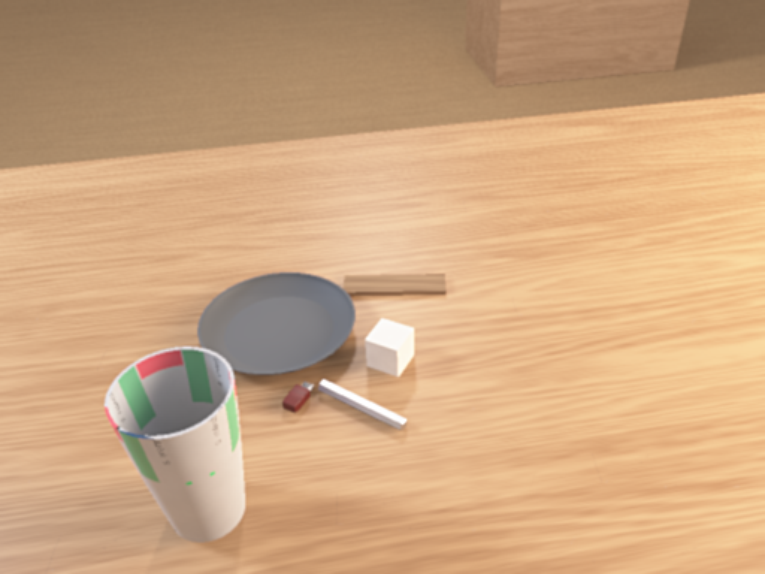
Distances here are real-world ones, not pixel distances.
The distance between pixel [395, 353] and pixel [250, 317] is 14.6cm.
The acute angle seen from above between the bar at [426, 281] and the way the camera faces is 87°.
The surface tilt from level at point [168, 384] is 85°.
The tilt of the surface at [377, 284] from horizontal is 2°.
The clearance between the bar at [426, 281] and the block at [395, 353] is 6.5cm.
